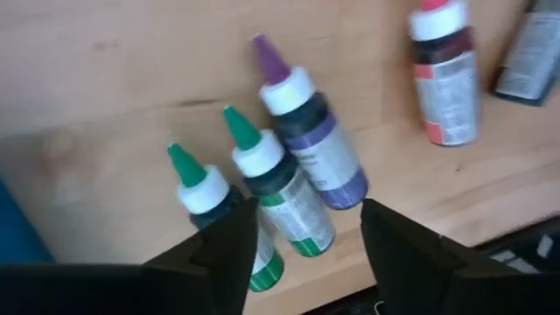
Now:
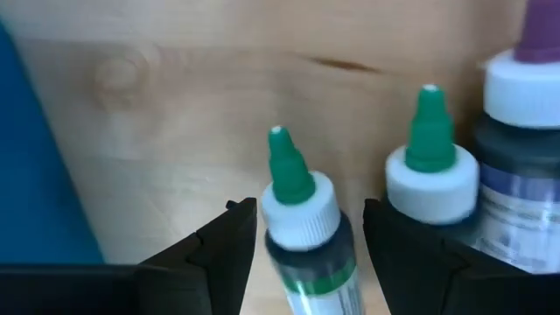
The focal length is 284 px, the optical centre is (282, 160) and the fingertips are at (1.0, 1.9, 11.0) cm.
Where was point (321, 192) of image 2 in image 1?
[211, 174]
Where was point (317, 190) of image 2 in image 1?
[208, 174]
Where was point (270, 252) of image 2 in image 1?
[190, 220]
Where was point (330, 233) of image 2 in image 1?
[223, 196]
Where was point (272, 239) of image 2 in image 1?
[190, 211]
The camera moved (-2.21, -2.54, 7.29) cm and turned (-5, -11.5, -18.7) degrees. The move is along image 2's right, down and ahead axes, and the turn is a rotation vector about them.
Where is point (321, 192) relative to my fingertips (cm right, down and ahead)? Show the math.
Same point in image 1: (211, 174)
Lens distortion: small
With the camera's turn undone = (211, 174) rotated by (5, 11.5, 18.7) degrees = (272, 136)
Shift in y = 136 − 192 = -56 px
Pixels from centre = 136 − 160 = -24 px
Depth = (focal length × move down − pixels from centre × move ahead) ÷ shift = (284 × (-2.54) − (-24) × 7.29) ÷ (-56) = (-721.36 − (-174.96)) ÷ (-56) = -546.4 ÷ (-56) = 9.8 cm
Right of the camera = (x − centre x) × depth ÷ focal length = (321 − 282) × 9.8 ÷ 284 = 1.3 cm
Down from the camera = (y − centre y) × depth ÷ focal length = (192 − 160) × 9.8 ÷ 284 = 1.1 cm
Offset = (right, down, depth) − fingertips = (1.3, 1.1, 9.8) − (1.0, 1.9, 11.0) = (0.3, -0.8, -1.2) cm
Between the fingers? maybe
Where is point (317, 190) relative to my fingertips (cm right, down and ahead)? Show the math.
Same point in image 1: (208, 174)
Lens distortion: small
With the camera's turn undone = (208, 174) rotated by (5, 11.5, 18.7) degrees = (269, 135)
Shift in y = 135 − 190 = -55 px
Pixels from centre = 135 − 160 = -25 px
Depth = (focal length × move down − pixels from centre × move ahead) ÷ shift = (284 × (-2.54) − (-25) × 7.29) ÷ (-55) = (-721.36 − (-182.25)) ÷ (-55) = -539.11 ÷ (-55) = 9.8 cm
Right of the camera = (x − centre x) × depth ÷ focal length = (317 − 282) × 9.8 ÷ 284 = 1.2 cm
Down from the camera = (y − centre y) × depth ÷ focal length = (190 − 160) × 9.8 ÷ 284 = 1.0 cm
Offset = (right, down, depth) − fingertips = (1.2, 1.0, 9.8) − (1.0, 1.9, 11.0) = (0.2, -0.9, -1.2) cm
Between the fingers? maybe
